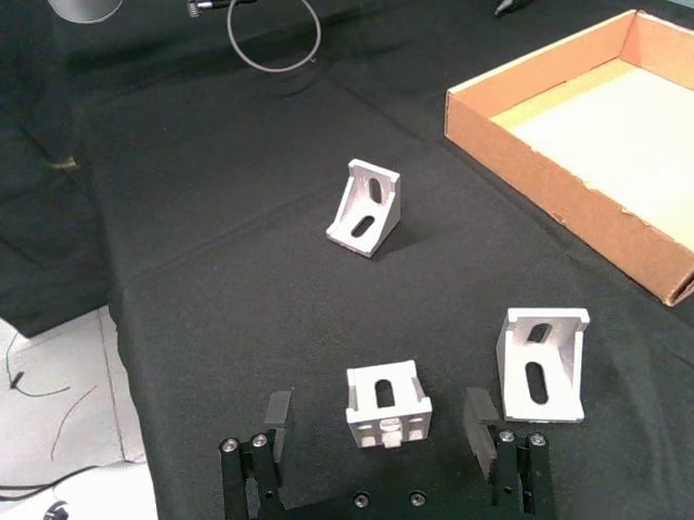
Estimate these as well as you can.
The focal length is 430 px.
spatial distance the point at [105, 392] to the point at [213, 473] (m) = 1.03
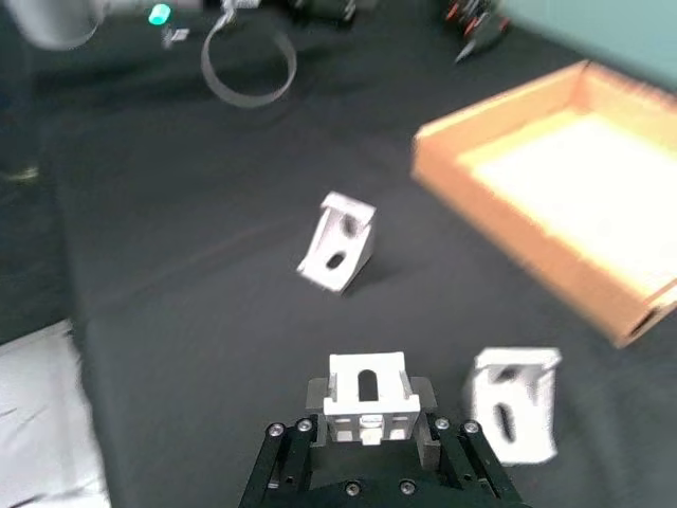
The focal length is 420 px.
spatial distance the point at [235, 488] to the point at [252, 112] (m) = 0.34
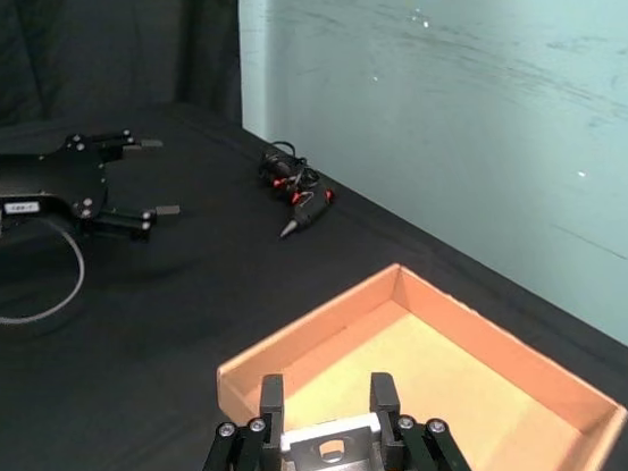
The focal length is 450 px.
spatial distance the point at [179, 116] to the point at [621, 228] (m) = 0.70
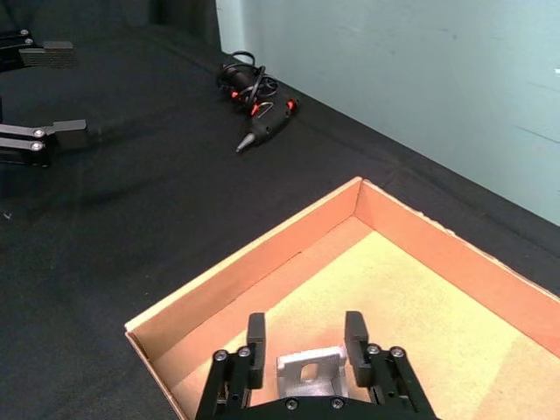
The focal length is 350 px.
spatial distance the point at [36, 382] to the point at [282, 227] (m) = 0.17
